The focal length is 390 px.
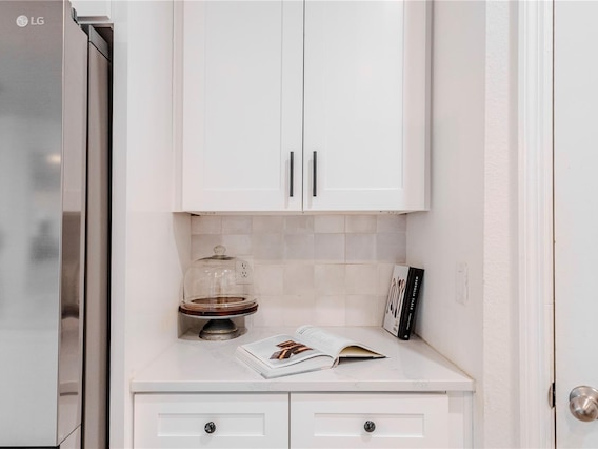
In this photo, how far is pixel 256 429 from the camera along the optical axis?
1.06 meters

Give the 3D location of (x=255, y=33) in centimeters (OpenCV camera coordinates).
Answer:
(-15, -68, 139)

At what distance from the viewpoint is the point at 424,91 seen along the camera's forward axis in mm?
1367

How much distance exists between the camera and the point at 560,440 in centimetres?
93

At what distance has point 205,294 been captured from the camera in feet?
5.11

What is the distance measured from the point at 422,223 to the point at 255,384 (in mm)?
832

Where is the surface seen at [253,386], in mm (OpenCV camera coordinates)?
(-122, 433, 1047)

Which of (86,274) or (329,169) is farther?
(329,169)

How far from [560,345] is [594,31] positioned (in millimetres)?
739

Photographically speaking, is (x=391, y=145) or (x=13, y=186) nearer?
(x=13, y=186)

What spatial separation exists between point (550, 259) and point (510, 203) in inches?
6.4

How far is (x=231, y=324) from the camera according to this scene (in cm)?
150

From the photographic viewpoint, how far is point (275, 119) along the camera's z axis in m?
1.38

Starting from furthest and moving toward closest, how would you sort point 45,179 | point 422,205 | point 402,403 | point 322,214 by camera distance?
point 322,214 → point 422,205 → point 402,403 → point 45,179

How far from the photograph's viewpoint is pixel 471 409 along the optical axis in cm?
105

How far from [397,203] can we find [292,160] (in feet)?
1.32

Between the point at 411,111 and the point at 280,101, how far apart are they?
46cm

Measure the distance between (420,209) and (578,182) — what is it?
20.4 inches

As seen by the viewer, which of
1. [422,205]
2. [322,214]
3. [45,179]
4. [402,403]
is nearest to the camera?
[45,179]

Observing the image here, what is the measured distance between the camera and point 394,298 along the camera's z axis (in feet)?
5.13

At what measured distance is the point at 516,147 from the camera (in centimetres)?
96

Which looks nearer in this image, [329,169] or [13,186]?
[13,186]

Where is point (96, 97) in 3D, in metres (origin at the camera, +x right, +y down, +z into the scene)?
(-0.51, -0.32, 0.99)
